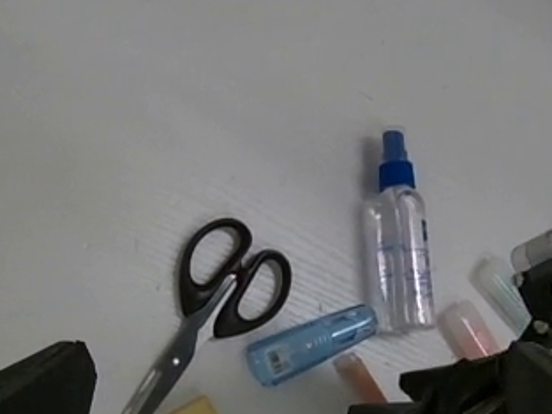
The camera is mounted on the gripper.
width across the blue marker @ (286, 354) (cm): 2.4
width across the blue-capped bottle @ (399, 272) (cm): 3.7
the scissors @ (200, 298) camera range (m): 0.378
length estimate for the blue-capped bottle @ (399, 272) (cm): 12.7
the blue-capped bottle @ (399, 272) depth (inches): 16.5
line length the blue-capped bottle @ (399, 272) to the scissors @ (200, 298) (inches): 4.8
